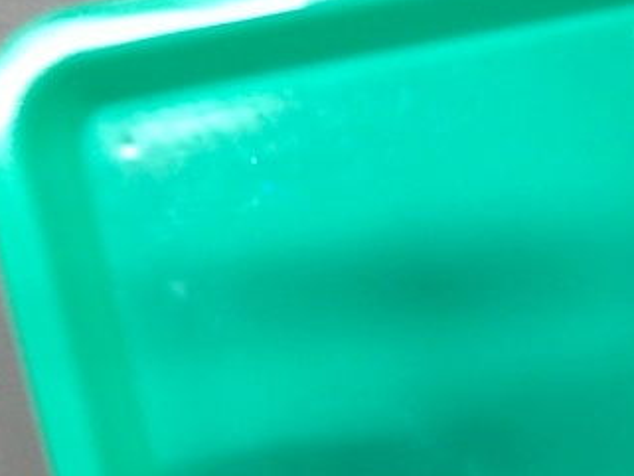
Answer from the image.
**Question:** Which one is closer up, the spot at pixel x=522, y=382 or the spot at pixel x=236, y=22?
**Answer:** spot at pixel x=236, y=22

**Question:** Estimate how far the spot at pixel x=236, y=22 lies from the spot at pixel x=522, y=382 in the physical scene. Measure in centimetres. Digits only.
**Answer:** 14.5

**Question:** Need depth of the spot at pixel x=401, y=40 from the camera. Measure in centimetres. Digits only.
**Answer:** 24.0

**Question:** Measured from the camera, is the spot at pixel x=212, y=18 farther than the spot at pixel x=172, y=366?
**Answer:** no

